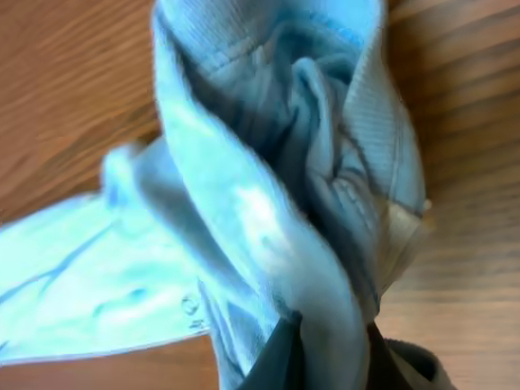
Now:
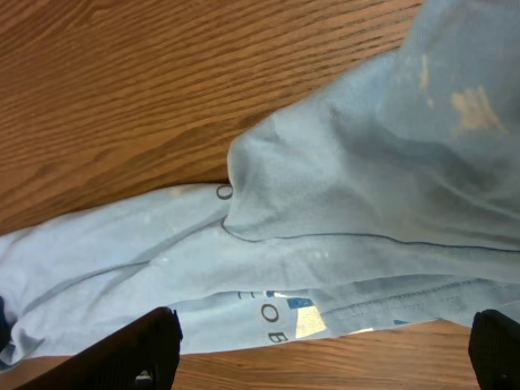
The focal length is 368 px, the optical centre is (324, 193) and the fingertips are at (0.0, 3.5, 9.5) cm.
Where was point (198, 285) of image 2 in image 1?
[107, 288]
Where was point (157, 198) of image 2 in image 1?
[72, 203]
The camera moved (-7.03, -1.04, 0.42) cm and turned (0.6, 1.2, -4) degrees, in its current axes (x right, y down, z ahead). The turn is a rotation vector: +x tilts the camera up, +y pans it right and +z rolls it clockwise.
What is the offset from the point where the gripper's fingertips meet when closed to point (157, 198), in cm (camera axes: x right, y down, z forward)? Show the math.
Match in image 1: (72, 203)
Lens distortion: small
Without the rotation = (72, 203) rotated by (-0.6, -1.2, 4) degrees = (60, 189)
Parallax in x = 60 - 157 = -97 px
Pixels from centre = 60 - 324 = -264 px
Depth = (focal length * move right - pixels from centre * move ahead) / parallax = (368 * (-7.03) - (-264) * 0.42) / (-97) = (-2587.04 - (-110.88)) / (-97) = -2476.16 / (-97) = 25.5 cm
Right of the camera = (x - centre x) * depth / focal length = (157 - 324) * 25.5 / 368 = -11.6 cm
Down from the camera = (y - centre y) * depth / focal length = (198 - 193) * 25.5 / 368 = 0.3 cm
Offset = (right, down, depth) - fingertips = (-11.6, 0.3, 25.5) - (0.0, 3.5, 9.5) = (-11.6, -3.2, 16.0) cm
Between the fingers? no
